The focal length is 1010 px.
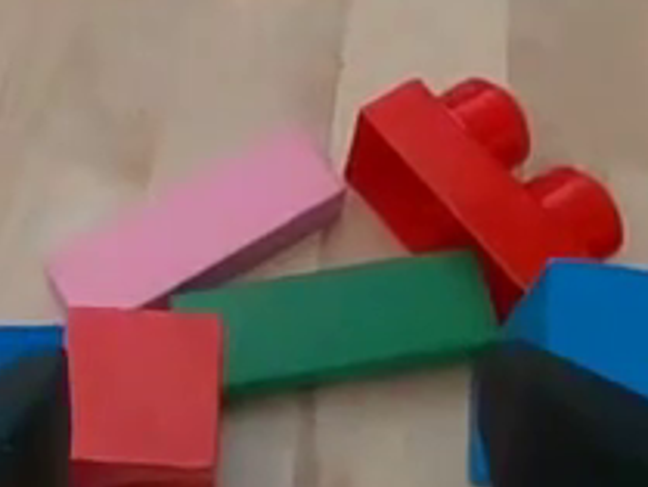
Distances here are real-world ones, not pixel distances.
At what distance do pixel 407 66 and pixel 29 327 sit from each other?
13.2 cm

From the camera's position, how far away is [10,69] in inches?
10.96

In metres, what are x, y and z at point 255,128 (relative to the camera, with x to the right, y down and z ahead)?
(-0.020, -0.032, 0.278)

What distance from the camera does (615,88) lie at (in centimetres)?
29.7

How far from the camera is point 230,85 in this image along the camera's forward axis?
0.932 feet

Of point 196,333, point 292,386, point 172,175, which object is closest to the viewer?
point 196,333

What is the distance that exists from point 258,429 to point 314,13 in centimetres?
12.8

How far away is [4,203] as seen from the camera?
259 mm

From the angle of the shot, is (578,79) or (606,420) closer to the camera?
(606,420)

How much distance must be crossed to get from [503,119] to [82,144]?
11.1 centimetres

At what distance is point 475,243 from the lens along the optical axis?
237 millimetres

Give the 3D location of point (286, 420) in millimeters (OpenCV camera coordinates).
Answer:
(-10, 42, 241)

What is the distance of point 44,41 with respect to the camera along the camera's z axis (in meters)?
0.284

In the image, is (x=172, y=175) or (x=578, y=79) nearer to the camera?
(x=172, y=175)

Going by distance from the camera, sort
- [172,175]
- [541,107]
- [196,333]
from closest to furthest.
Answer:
[196,333] → [172,175] → [541,107]

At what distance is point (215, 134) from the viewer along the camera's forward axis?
27.6 centimetres

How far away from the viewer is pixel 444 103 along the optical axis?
25.4 centimetres

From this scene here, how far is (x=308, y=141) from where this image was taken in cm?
26.2

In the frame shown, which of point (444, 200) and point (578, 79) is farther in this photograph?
point (578, 79)

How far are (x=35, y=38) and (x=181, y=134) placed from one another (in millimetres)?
55

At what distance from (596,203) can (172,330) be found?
0.112 meters

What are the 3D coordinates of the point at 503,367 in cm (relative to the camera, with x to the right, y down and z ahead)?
(1.7, 1.2, 10.4)

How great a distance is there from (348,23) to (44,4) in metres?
0.090
